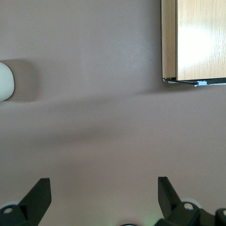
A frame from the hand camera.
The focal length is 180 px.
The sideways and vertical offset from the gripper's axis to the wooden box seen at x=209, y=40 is 222mm to the right and 186mm up.
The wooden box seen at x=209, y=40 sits 416mm from the camera.
